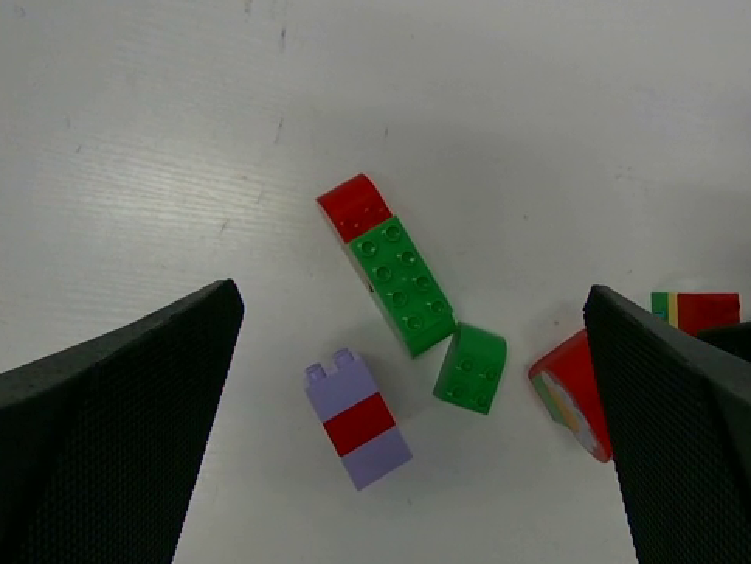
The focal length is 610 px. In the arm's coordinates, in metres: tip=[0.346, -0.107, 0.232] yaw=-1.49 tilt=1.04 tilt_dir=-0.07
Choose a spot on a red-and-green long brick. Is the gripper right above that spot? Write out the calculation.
Red-and-green long brick: pixel (387, 269)
Where the gripper would land: (334, 301)
Gap right in the picture: about 0.023 m
Gap up in the picture: about 0.017 m
Picture right, in the arm's axes = (cos(yaw), sin(yaw)) = (cos(-1.49), sin(-1.49)) = (0.081, -0.997)
Picture up, in the arm's axes = (-sin(yaw), cos(yaw)) = (0.997, 0.081)
Move = gap right * picture right + gap up * picture up = 0.023 * (0.081, -0.997) + 0.017 * (0.997, 0.081) = (0.019, -0.022) m
Goal = tip + move = (0.346, -0.107) + (0.019, -0.022) = (0.365, -0.129) m
Length of the move = sqrt(0.019^2 + (-0.022)^2) = 0.029 m
Lined up (within 0.02 m)? 0.029 >= 0.02, so no
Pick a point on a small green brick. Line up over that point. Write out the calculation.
Small green brick: pixel (470, 369)
Where the gripper would land: (334, 301)
Gap right in the picture: about 0.079 m
Gap up in the picture: about -0.039 m
Picture right, in the arm's axes = (cos(yaw), sin(yaw)) = (cos(-1.49), sin(-1.49)) = (0.081, -0.997)
Picture up, in the arm's axes = (-sin(yaw), cos(yaw)) = (0.997, 0.081)
Move = gap right * picture right + gap up * picture up = 0.079 * (0.081, -0.997) + (-0.039) * (0.997, 0.081) = (-0.032, -0.082) m
Goal = tip + move = (0.346, -0.107) + (-0.032, -0.082) = (0.314, -0.189) m
Length of the move = sqrt((-0.032)^2 + (-0.082)^2) = 0.088 m
Lined up already (within 0.02 m)? 0.088 >= 0.02, so no
